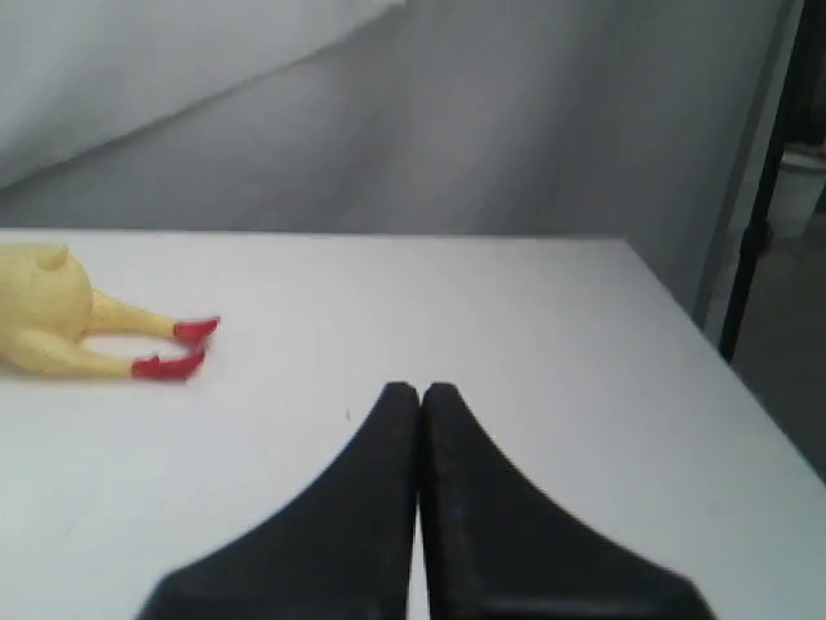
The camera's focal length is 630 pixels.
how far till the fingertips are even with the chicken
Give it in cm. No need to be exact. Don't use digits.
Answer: thirty-two centimetres
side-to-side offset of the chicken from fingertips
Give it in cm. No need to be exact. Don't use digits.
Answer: left: twenty-five centimetres
